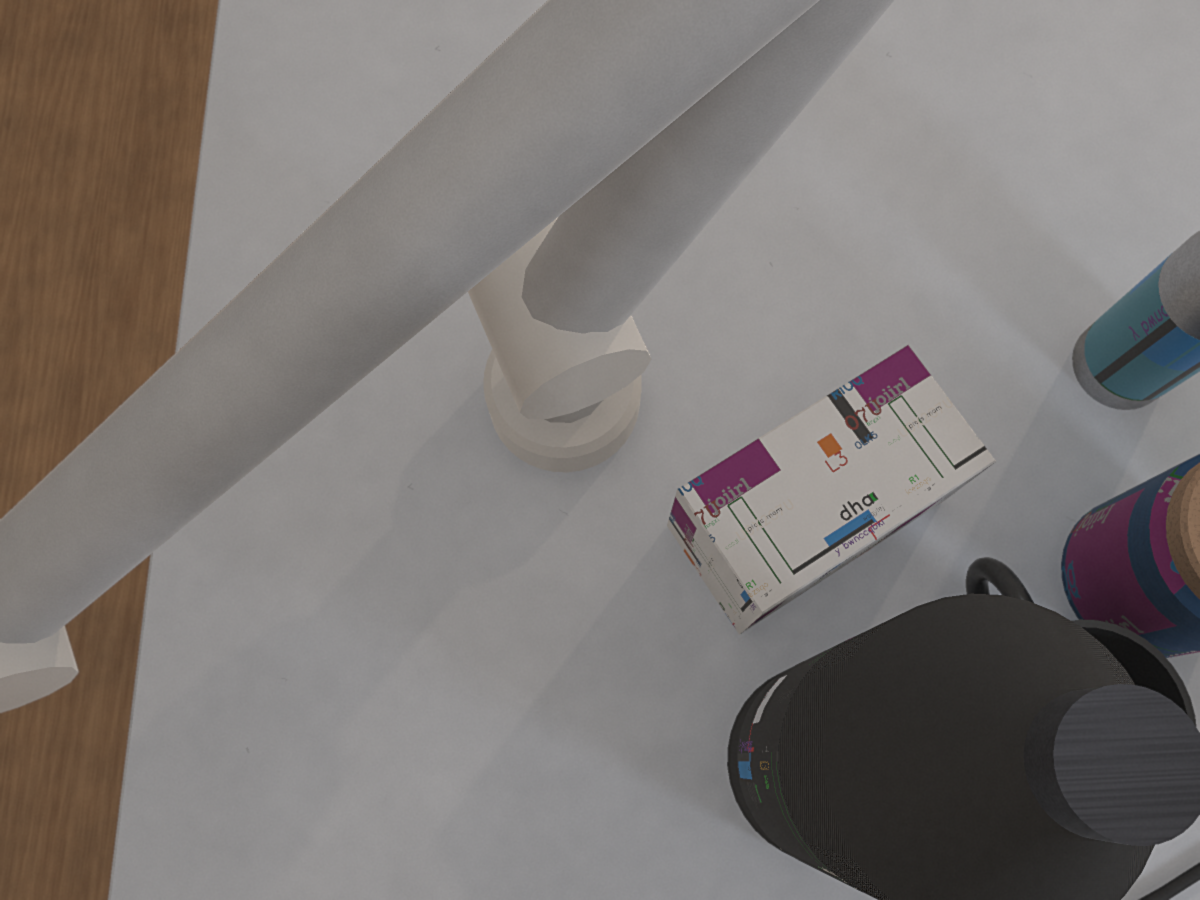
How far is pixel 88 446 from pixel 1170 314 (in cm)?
42.6

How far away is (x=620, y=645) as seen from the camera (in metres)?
0.530

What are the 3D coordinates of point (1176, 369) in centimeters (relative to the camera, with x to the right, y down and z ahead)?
(25.8, -3.6, 50.3)

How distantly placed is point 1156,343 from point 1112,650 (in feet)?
0.444

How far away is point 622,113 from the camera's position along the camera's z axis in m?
0.280

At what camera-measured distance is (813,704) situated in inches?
12.74

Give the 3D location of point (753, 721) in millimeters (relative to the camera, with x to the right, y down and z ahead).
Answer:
(61, 108, 448)

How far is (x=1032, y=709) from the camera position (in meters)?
0.238

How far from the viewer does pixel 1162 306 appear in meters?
0.478

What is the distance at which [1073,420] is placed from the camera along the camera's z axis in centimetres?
55.9

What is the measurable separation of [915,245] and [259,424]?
14.68 inches

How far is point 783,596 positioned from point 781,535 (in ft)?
0.083

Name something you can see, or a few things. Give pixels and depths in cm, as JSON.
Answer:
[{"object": "box", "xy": [824, 488], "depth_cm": 47.0}]

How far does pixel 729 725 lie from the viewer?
520 millimetres

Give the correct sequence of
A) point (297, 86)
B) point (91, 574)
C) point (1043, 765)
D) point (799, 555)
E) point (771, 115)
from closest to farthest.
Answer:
point (1043, 765) → point (771, 115) → point (91, 574) → point (799, 555) → point (297, 86)

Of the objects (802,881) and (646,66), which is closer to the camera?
(646,66)

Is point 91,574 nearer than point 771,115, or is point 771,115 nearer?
point 771,115

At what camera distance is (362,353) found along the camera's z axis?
0.331 metres
